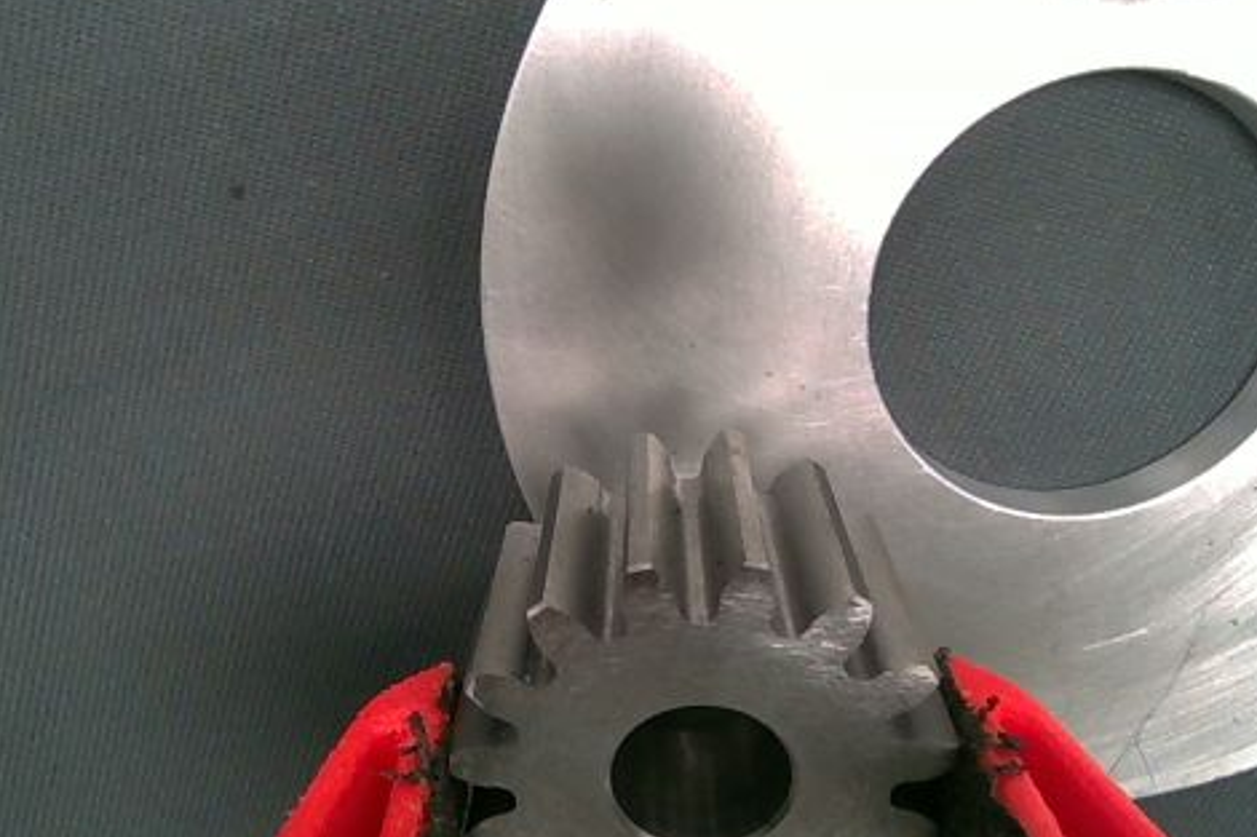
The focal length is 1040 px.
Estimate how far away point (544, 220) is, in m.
0.11
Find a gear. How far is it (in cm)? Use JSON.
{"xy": [771, 707], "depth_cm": 8.1}
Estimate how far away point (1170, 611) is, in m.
0.13
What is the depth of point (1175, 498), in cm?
12.3
